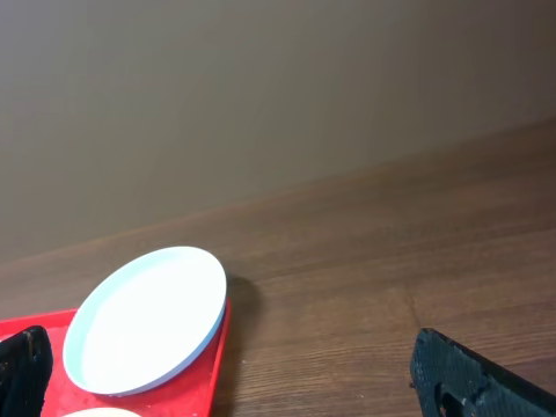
| TCP correction for the tray seen at 202,395 | left 25 millimeters, down 198 millimeters |
